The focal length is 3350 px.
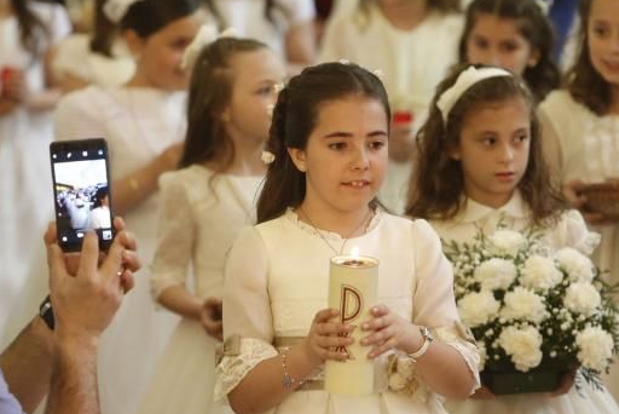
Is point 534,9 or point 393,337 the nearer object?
point 393,337

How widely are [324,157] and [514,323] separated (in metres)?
0.82

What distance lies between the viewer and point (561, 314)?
8756 millimetres

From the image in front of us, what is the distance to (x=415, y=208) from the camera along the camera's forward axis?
9.92 meters

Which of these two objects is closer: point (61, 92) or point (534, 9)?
point (534, 9)

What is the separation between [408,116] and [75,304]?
17.2 feet

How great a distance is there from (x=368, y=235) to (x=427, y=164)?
5.58 ft

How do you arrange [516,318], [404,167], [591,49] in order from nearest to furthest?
[516,318] → [591,49] → [404,167]

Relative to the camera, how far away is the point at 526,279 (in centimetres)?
882

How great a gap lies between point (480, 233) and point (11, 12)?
20.1 ft

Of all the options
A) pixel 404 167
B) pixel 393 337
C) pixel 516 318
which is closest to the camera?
pixel 393 337

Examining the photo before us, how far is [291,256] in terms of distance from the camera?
8.21m

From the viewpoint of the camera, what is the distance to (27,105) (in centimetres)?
1438

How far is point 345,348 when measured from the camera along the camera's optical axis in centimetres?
717

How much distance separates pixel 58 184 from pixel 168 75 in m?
3.84

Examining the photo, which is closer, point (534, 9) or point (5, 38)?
point (534, 9)

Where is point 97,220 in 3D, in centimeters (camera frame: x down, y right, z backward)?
(3, -51, -803)

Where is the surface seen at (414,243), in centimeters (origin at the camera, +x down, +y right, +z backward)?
(9, 26, -829)

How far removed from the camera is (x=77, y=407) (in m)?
7.51

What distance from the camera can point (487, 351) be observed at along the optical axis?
8.75m

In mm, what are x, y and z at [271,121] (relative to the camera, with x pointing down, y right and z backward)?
(-224, -100, -8794)

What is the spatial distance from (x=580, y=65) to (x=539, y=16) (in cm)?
78

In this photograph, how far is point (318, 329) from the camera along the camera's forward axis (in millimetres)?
7176
